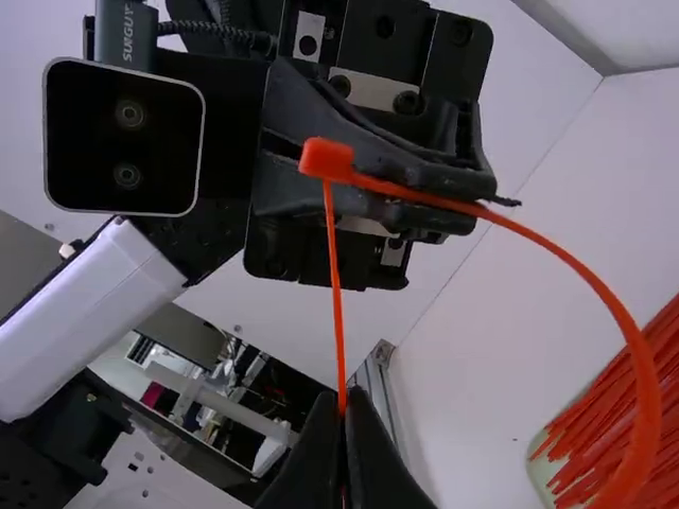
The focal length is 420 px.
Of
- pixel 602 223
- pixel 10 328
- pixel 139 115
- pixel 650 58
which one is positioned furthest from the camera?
pixel 650 58

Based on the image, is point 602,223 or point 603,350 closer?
point 603,350

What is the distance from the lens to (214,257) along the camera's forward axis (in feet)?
0.766

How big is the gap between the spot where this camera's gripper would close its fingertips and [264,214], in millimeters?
65

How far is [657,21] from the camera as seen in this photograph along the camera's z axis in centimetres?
54.6

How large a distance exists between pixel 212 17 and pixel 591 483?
18.01 inches

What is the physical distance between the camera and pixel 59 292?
0.255m

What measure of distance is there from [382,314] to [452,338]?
6.77 inches

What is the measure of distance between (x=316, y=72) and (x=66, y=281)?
219mm

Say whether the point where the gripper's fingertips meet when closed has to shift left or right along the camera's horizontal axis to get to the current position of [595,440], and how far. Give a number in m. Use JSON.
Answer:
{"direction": "right", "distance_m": 0.236}

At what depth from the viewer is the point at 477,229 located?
782 millimetres

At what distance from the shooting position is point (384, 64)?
5.36 inches

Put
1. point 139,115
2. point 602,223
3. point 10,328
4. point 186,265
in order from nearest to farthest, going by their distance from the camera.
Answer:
1. point 139,115
2. point 186,265
3. point 10,328
4. point 602,223

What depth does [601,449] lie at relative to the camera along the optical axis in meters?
0.373

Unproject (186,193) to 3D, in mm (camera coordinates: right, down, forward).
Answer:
(-50, -21, 135)

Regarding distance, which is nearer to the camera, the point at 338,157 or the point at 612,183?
the point at 338,157

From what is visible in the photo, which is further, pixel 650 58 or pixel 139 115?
pixel 650 58

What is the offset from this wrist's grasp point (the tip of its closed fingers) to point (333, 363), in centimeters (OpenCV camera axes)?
(-1.6, 17.9, 76.4)

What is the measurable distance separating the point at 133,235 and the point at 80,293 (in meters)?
0.059

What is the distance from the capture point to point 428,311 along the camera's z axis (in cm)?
82.3

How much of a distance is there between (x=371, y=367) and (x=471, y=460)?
326mm

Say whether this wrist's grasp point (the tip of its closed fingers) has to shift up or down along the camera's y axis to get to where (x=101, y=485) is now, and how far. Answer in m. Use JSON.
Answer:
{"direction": "down", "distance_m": 0.135}

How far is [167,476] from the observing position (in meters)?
0.344

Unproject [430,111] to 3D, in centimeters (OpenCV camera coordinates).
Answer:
(2.6, -4.4, 12.3)

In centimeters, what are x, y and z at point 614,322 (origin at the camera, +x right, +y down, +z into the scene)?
(28.8, 6.7, 43.4)

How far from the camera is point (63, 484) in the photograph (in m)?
0.292
